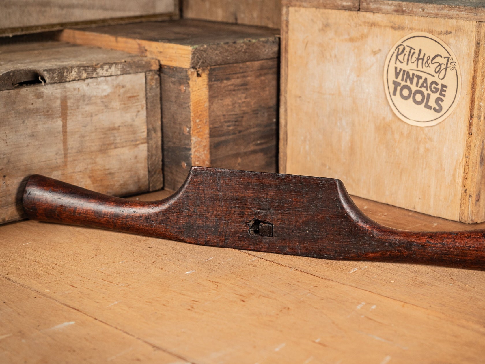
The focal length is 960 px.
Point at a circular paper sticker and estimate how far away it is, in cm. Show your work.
Location: (421, 79)
Opposite edges: (417, 32), (427, 125)
Size in the image = sqrt((427 - 417)^2 + (125 - 32)^2) = 94 px
Physical size: about 7.1 cm
Depth = focal length * physical size / size in the image = 960 * 7.1 / 94 = 72.5 cm
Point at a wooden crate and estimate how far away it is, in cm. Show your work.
Location: (207, 90)
Opposite edges: (126, 24), (276, 166)
Size in the image = sqrt((276 - 126)^2 + (166 - 24)^2) = 207 px
Physical size: about 17.3 cm
Depth = focal length * physical size / size in the image = 960 * 17.3 / 207 = 80.2 cm
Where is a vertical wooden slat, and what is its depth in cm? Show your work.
Location: (199, 116)
Opposite edges: (198, 69), (200, 165)
Size in the image = sqrt((200 - 198)^2 + (165 - 69)^2) = 96 px
Physical size: about 7.8 cm
Depth = focal length * physical size / size in the image = 960 * 7.8 / 96 = 78.0 cm
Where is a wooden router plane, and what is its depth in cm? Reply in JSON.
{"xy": [286, 222], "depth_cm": 65.1}
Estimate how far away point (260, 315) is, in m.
0.586
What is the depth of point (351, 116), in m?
0.771
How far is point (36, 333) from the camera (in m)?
0.567
